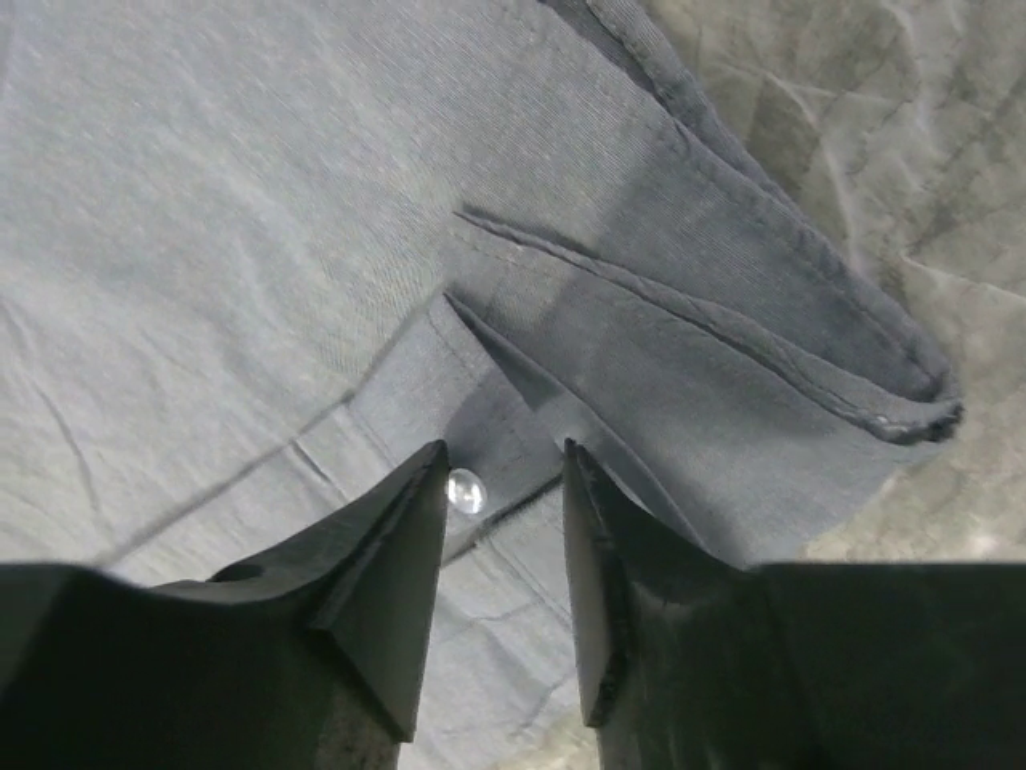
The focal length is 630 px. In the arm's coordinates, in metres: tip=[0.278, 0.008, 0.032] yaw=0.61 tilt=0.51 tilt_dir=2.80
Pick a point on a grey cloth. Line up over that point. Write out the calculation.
Grey cloth: pixel (247, 188)
Spot straight below the gripper: (523, 428)
Error right in the image ~ -0.078 m
Error up in the image ~ 0.056 m
Image right, in the arm's axes = (cos(yaw), sin(yaw)) = (cos(0.61), sin(0.61)) = (0.820, 0.573)
Image up, in the arm's axes = (-sin(yaw), cos(yaw)) = (-0.573, 0.820)
Move = error right * image right + error up * image up = -0.078 * (0.820, 0.573) + 0.056 * (-0.573, 0.820) = (-0.096, 0.001) m
Goal = tip + move = (0.278, 0.008) + (-0.096, 0.001) = (0.182, 0.009) m
Distance to move = sqrt((-0.096)**2 + 0.001**2) = 0.096 m
Already lined up (within 0.02 m)? 0.096 >= 0.02, so no
